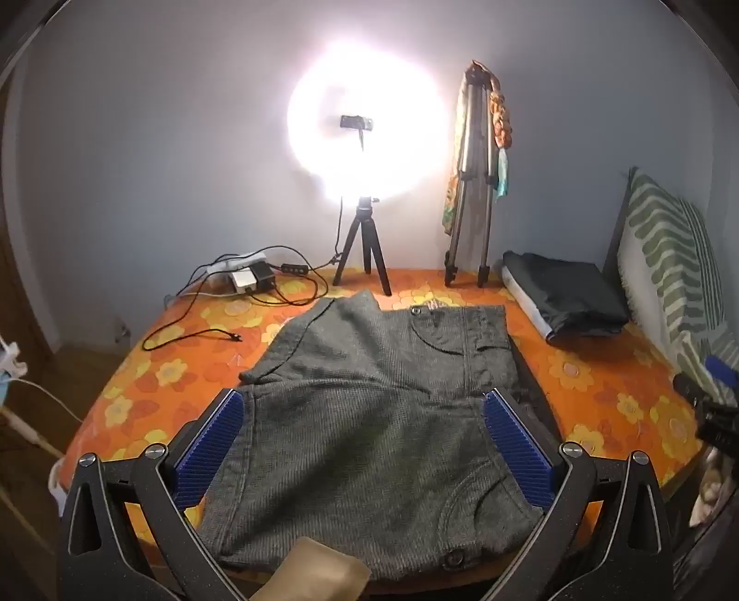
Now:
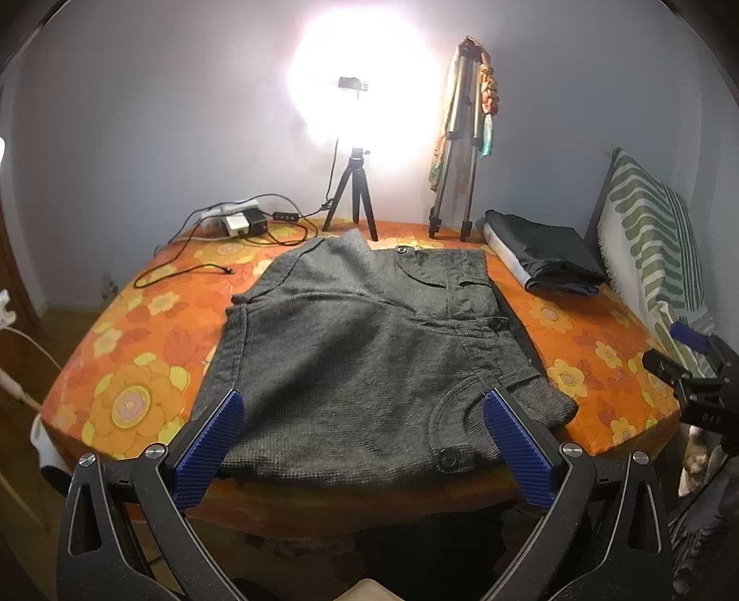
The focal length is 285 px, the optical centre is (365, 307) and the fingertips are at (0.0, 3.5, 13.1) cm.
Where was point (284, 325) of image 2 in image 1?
[292, 416]
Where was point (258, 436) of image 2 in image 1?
[271, 533]
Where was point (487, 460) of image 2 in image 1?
[494, 553]
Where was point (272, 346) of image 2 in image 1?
[281, 439]
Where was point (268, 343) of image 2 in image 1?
[276, 434]
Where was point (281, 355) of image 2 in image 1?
[290, 450]
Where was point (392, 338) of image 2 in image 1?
[405, 429]
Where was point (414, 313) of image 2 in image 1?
[428, 395]
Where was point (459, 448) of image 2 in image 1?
[467, 547]
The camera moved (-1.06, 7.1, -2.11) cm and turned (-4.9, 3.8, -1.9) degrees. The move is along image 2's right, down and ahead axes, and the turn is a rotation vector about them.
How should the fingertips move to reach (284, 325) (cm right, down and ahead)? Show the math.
In image 1: (292, 416)
Lens distortion: too large to triangulate
Estimated depth ≈ 31.6 cm
Right of the camera ≈ -9.3 cm
Down from the camera ≈ 2.1 cm
From the fingertips = (right, down, depth) - fingertips = (-9.3, 2.1, 31.6) - (0.0, 3.5, 13.1) = (-9.3, -1.4, 18.5) cm
Would the fingertips close on that exact spot? no
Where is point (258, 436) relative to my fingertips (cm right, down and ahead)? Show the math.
In image 1: (271, 533)
Lens distortion: too large to triangulate
Estimated depth ≈ 21.3 cm
Right of the camera ≈ -9.1 cm
Down from the camera ≈ 11.0 cm
From the fingertips = (right, down, depth) - fingertips = (-9.1, 11.0, 21.3) - (0.0, 3.5, 13.1) = (-9.1, 7.5, 8.2) cm
Would the fingertips close on that exact spot? no
